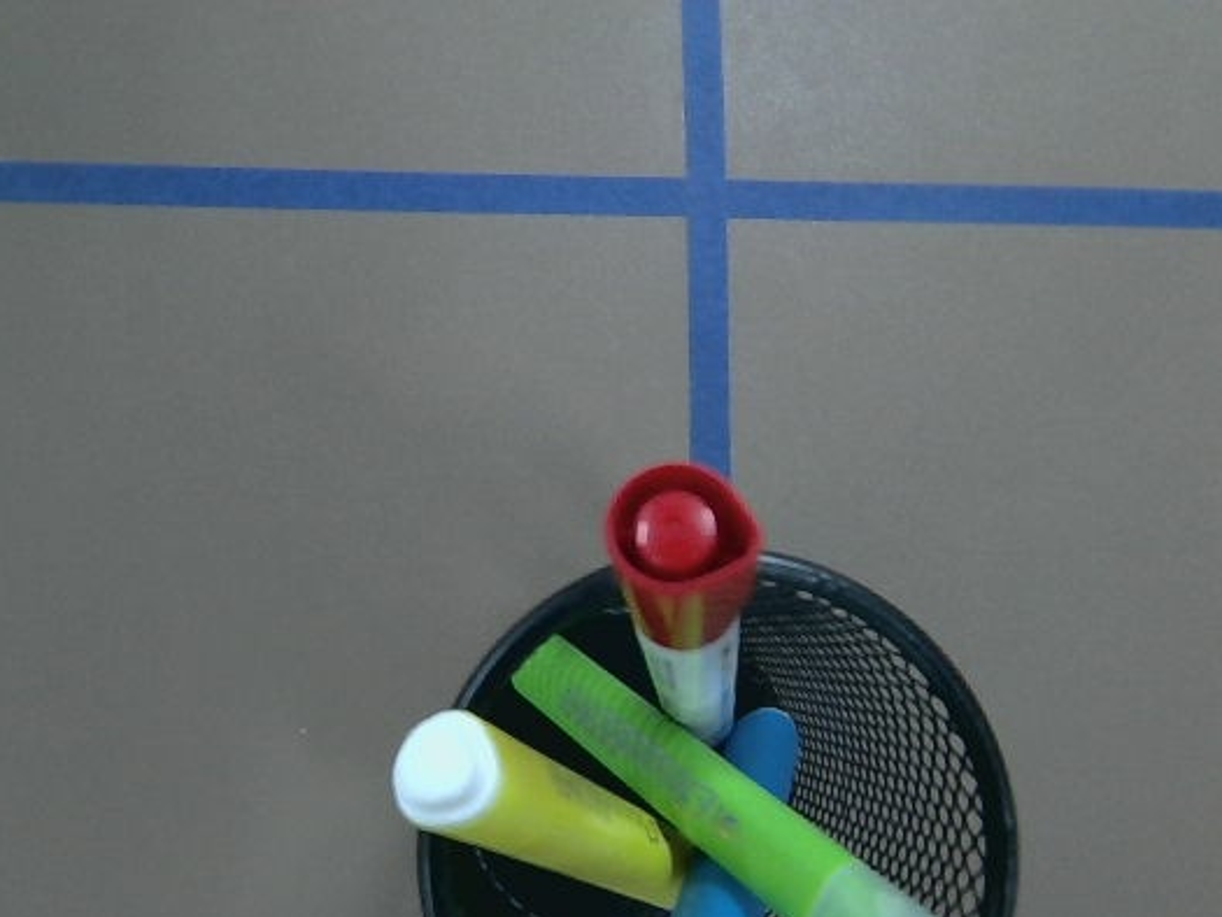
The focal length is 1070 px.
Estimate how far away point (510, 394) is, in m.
0.261
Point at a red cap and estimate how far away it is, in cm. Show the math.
Location: (685, 541)
Edges: (621, 579), (756, 522)
Size in pixels = sqrt((756 - 621)^2 + (579 - 522)^2) = 147 px
True size ≈ 1.6 cm
Distance from the camera = focal length * true size / size in pixels = 1070 * 1.6 / 147 = 11.6 cm
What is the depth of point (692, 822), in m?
0.183
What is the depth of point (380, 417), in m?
0.259
